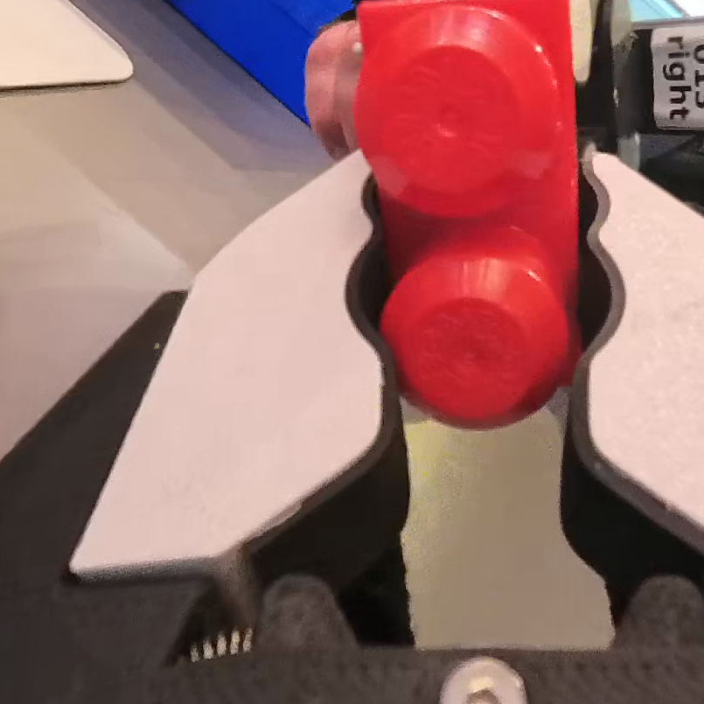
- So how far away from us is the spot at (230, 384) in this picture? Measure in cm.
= 8.5
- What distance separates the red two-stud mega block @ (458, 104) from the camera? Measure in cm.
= 8.1
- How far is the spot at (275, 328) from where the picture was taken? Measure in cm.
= 9.1
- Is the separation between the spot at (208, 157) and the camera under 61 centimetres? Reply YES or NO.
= YES.
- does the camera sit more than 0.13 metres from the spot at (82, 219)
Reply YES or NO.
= YES.
